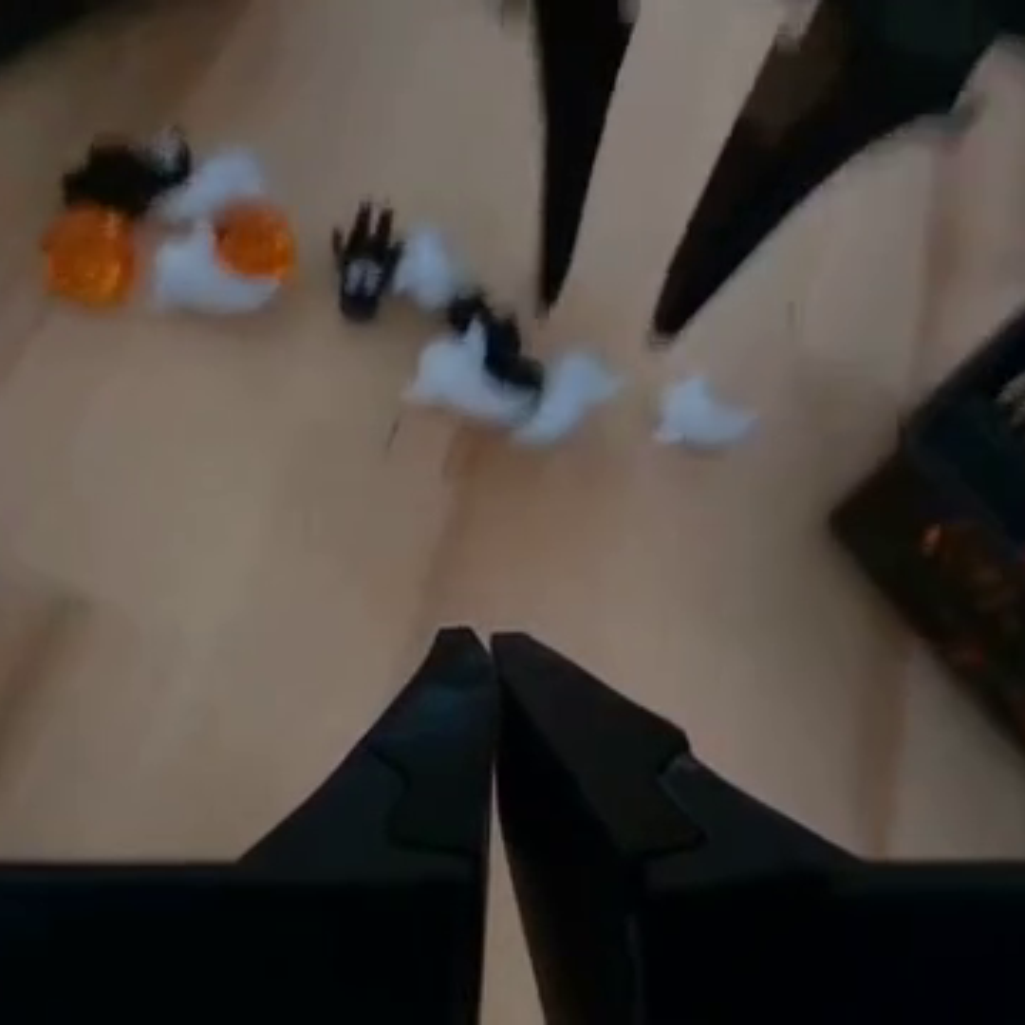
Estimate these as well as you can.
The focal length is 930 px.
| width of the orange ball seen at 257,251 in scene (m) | 0.02 |
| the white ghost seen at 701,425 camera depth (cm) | 27 |
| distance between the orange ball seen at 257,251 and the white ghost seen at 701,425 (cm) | 13 |
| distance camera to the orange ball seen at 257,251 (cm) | 24 |
